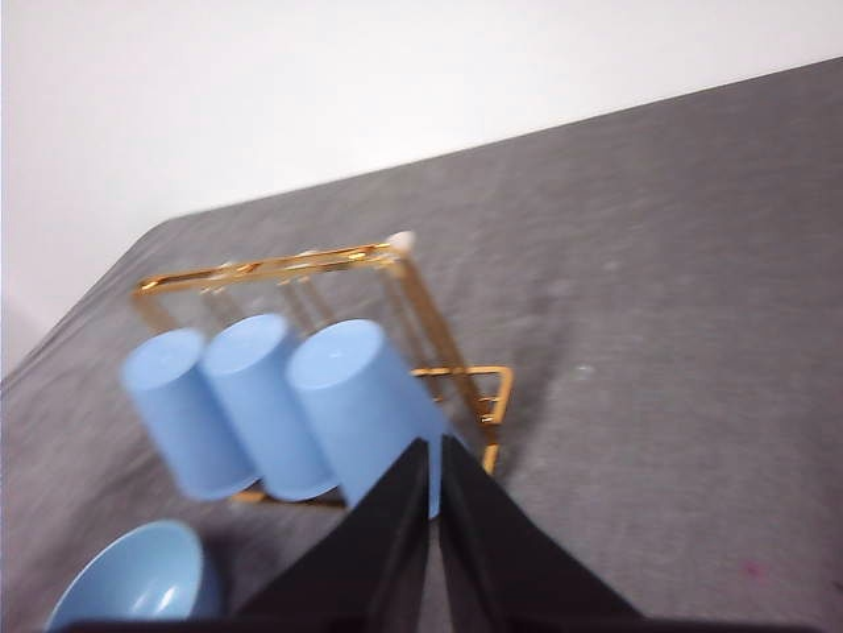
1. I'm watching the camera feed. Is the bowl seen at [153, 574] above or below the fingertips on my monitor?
below
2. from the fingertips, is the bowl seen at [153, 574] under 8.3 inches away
no
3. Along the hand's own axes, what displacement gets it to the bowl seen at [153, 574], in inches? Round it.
8 inches left, then 10 inches down, then 9 inches forward
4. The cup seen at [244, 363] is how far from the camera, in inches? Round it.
~14 inches
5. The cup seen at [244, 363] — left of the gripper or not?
yes
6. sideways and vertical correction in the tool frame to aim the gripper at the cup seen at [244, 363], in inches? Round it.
4 inches left, then 3 inches down
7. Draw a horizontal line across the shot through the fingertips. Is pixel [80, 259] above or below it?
above
